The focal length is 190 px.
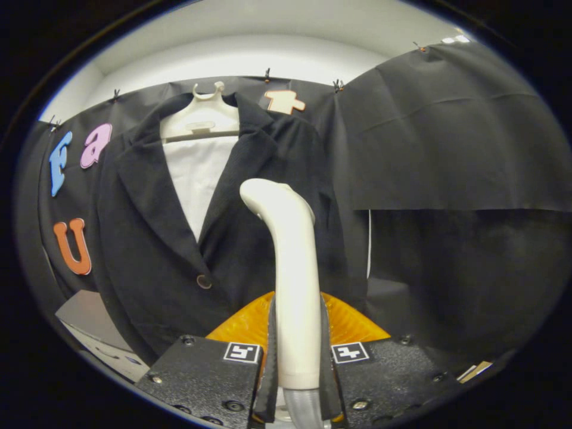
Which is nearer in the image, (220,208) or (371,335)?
(371,335)

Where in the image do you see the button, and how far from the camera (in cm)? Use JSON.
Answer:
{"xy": [204, 281], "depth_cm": 22.2}

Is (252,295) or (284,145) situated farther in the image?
(284,145)

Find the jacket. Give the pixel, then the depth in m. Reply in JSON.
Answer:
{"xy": [164, 238], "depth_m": 0.210}

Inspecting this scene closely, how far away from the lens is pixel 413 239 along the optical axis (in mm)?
617

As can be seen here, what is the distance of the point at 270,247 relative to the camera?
0.845 ft

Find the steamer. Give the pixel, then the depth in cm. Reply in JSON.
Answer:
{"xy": [295, 286], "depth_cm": 10.9}

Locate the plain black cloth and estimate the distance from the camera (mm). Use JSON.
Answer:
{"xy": [450, 130], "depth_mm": 334}

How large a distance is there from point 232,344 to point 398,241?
80.2 cm

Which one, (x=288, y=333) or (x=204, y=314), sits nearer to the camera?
(x=288, y=333)

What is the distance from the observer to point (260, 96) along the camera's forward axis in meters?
0.731

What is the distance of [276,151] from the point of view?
0.270 metres

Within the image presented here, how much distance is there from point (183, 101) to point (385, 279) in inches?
40.10

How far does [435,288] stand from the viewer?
508 millimetres

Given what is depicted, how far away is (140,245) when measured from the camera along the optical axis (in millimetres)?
204

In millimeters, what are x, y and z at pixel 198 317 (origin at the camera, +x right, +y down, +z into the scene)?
(-127, 165, 211)

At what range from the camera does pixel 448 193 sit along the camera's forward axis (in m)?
0.392

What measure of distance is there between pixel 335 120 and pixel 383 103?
34.6 cm

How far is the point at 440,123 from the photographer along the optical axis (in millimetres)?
362

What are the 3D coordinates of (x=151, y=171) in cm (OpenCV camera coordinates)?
(-19.1, -6.8, 21.4)

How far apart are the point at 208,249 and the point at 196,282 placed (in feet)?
0.184

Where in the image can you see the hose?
(301,411)

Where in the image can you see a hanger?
(203, 116)
